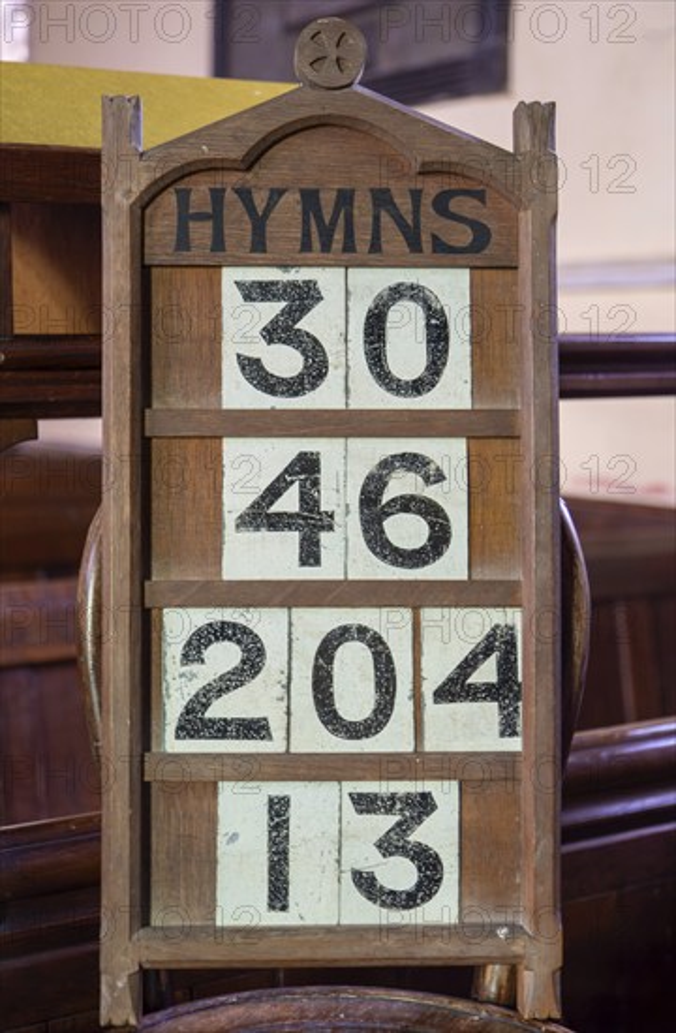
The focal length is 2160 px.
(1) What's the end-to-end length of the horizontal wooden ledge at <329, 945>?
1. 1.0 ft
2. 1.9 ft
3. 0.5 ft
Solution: 1. 1.0 ft
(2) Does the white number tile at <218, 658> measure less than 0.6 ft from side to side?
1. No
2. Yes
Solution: 2. Yes
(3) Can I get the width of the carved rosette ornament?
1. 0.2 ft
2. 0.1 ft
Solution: 1. 0.2 ft
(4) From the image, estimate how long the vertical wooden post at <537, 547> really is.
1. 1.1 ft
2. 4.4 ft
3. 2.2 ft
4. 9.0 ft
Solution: 3. 2.2 ft
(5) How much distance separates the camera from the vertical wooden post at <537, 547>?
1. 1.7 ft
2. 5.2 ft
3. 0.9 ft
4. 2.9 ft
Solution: 2. 5.2 ft
